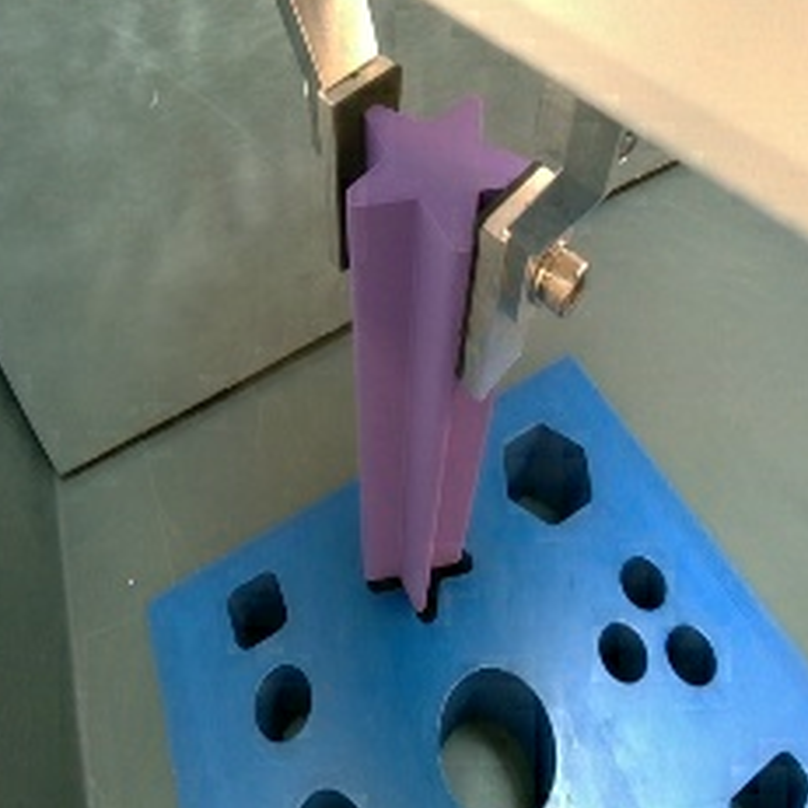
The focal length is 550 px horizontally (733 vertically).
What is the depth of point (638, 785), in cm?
19.5
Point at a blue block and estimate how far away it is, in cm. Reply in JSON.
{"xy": [655, 694], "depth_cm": 21.0}
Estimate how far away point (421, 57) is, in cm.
38.1
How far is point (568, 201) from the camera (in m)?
0.105
